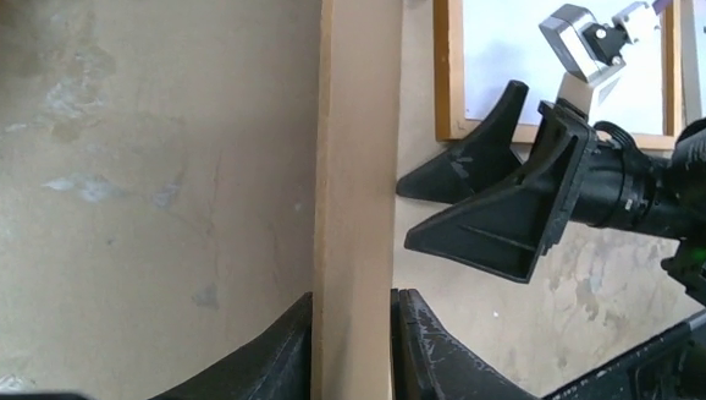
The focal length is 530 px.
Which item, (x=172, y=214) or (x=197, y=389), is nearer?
(x=197, y=389)

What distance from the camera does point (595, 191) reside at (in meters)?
0.329

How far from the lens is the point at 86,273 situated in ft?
1.012

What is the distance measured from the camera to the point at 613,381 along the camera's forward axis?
0.530m

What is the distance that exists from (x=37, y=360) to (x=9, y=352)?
0.014m

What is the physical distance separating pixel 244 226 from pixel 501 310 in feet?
0.807

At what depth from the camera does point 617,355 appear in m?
0.544

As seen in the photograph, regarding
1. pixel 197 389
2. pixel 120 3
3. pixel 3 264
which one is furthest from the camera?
pixel 120 3

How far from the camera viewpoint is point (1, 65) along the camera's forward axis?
0.290m

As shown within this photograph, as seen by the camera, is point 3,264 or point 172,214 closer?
point 3,264

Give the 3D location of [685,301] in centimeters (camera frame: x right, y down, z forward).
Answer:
(40.9, 12.5, 61.0)

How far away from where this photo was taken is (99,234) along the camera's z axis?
1.023 feet

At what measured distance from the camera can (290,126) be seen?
14.45 inches

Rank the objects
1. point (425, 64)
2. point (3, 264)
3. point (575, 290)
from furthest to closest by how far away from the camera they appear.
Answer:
point (575, 290)
point (425, 64)
point (3, 264)

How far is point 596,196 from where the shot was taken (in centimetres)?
33.0

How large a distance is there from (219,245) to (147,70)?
4.51 inches

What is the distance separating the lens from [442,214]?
0.320m

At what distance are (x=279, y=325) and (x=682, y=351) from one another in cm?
63.9

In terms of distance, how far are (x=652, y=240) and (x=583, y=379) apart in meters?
0.186

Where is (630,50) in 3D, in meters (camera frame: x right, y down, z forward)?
(0.167, -0.089, 0.303)

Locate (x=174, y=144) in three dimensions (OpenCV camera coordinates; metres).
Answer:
(-0.109, -0.033, 0.331)

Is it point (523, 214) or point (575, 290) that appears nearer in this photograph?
point (523, 214)
